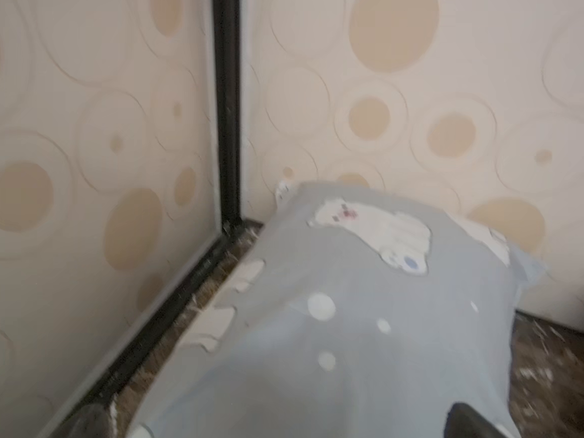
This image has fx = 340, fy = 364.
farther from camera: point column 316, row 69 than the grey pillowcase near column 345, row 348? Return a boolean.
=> True
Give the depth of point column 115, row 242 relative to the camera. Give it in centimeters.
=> Approx. 37.1 centimeters.
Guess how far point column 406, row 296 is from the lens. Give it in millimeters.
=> Approx. 280 millimeters.
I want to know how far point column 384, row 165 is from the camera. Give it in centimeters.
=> Approx. 49.0 centimeters.
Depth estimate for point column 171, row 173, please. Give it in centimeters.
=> Approx. 44.2 centimeters.
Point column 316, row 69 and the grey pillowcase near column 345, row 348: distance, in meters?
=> Approx. 0.346 meters.
